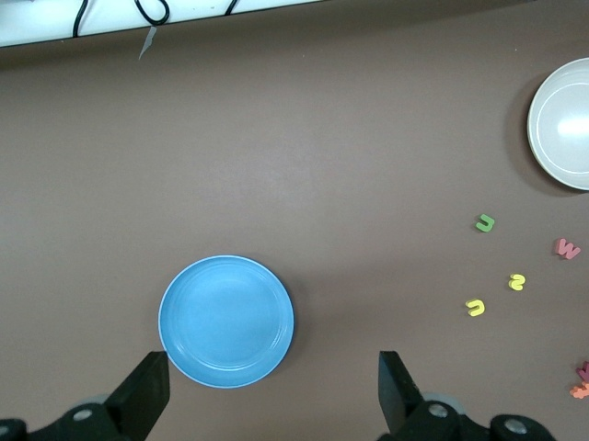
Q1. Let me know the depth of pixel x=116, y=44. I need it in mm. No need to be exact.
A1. 537 millimeters

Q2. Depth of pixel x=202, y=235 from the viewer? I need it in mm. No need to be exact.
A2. 543 millimeters

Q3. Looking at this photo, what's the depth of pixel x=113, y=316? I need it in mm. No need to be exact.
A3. 543 millimeters

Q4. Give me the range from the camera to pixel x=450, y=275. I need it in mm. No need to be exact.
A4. 551 millimeters

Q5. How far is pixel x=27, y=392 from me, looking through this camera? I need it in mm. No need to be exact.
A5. 542 millimeters

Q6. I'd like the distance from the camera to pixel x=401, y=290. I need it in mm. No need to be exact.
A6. 550 millimeters

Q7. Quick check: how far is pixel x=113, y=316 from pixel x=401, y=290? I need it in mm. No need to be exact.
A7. 444 millimeters

